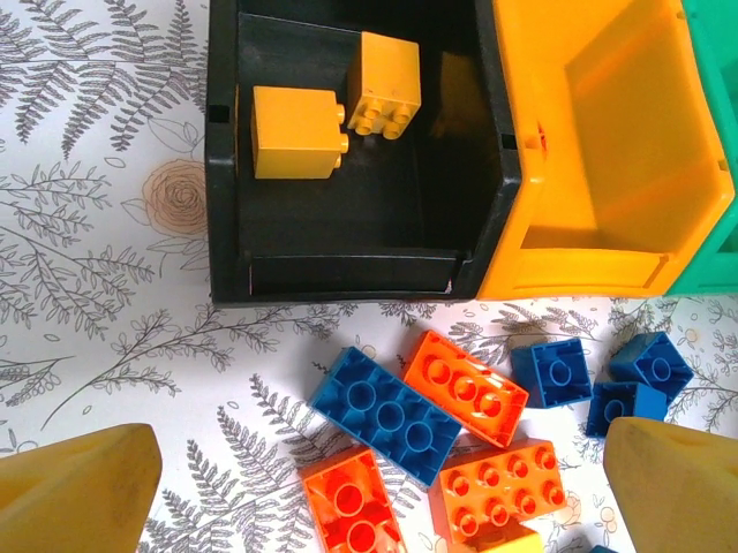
The estimated depth of the long blue brick @ column 386, row 409 from the camera is 0.204 m.
Of the pair the surface at column 581, row 530 and the black bin @ column 346, row 279, the one farther out is the surface at column 581, row 530.
Straight-line distance, the surface at column 349, row 318 to the black bin @ column 346, row 279: 0.040 m.
Comparing how far the surface at column 336, row 432 and the surface at column 715, row 386 are from the camera, the farther is the surface at column 715, row 386.
